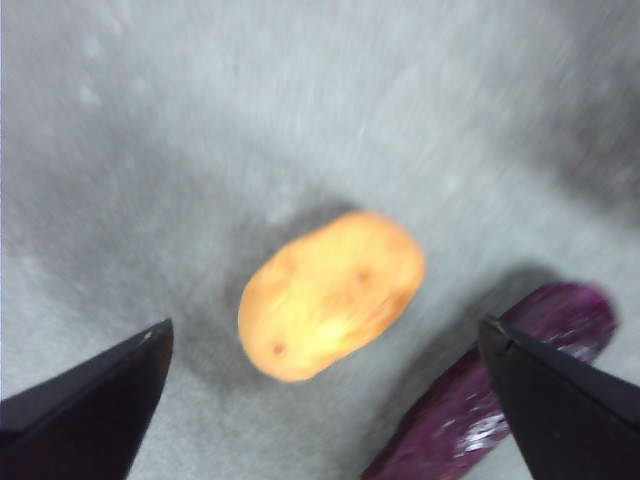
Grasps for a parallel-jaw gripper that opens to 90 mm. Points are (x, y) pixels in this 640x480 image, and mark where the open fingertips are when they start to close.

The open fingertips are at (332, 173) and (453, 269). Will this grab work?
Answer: No

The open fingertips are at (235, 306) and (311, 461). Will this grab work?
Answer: No

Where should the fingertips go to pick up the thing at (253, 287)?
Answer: [[289, 227], [372, 364]]

